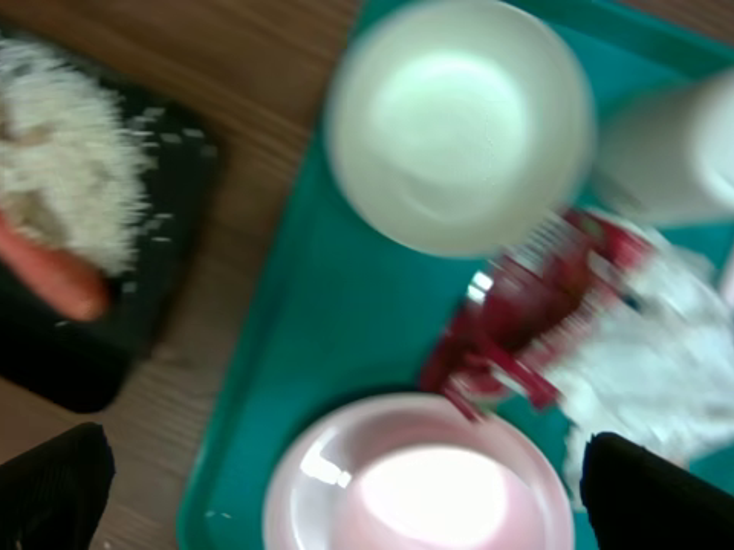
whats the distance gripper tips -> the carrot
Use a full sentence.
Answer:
The separation between the fingertips and the carrot measures 26.0 centimetres.
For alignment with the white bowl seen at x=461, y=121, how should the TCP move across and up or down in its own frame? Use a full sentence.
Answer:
The in-plane displacement from the gripper axis to the white bowl seen at x=461, y=121 amounts to 6.1 centimetres right and 3.0 centimetres up.
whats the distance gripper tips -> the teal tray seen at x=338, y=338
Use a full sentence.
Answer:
The separation between the fingertips and the teal tray measures 21.2 centimetres.
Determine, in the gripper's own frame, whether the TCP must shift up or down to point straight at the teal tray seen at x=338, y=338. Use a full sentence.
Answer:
In the gripper's frame, the vertical direction toward the teal tray seen at x=338, y=338 is down.
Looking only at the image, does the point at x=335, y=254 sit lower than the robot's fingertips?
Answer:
No.
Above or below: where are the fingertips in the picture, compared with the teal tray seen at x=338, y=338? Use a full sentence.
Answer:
In the picture, the fingertips are below the teal tray seen at x=338, y=338.
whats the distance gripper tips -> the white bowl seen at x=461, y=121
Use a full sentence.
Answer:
The separation between the fingertips and the white bowl seen at x=461, y=121 measures 21.7 centimetres.
